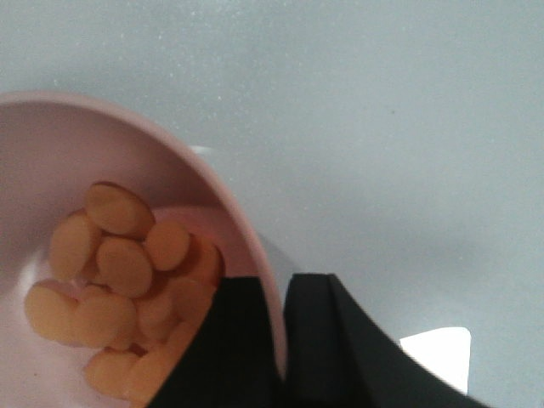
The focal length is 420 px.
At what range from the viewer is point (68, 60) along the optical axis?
0.543 ft

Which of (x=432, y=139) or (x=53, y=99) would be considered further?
(x=432, y=139)

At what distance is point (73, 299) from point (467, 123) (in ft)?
0.500

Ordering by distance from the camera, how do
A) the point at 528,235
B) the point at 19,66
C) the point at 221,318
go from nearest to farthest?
the point at 221,318 → the point at 528,235 → the point at 19,66

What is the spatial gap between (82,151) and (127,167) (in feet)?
0.045

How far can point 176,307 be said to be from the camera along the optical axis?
0.143 meters

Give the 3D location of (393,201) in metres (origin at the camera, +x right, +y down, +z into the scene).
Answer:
(0.045, 0.003, 0.152)

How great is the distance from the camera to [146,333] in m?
0.146

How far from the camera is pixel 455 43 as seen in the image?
15.0 centimetres

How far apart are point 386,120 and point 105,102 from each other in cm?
10.7

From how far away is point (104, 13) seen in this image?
16.4 cm

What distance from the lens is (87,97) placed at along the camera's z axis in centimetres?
16.4

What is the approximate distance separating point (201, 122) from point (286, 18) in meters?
0.050

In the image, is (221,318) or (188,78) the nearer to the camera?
(221,318)

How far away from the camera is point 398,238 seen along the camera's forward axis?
15.1 cm

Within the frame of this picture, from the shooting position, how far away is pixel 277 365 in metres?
0.081

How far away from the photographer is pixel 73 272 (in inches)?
5.73

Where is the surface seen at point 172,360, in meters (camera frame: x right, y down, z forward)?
(-0.033, 0.057, 0.143)

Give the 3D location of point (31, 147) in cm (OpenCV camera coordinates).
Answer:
(-6.9, -1.4, 12.3)

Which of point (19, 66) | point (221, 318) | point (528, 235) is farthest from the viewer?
point (19, 66)

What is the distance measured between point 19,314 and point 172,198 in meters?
0.070

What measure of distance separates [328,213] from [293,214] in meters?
0.013

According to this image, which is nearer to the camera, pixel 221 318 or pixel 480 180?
pixel 221 318
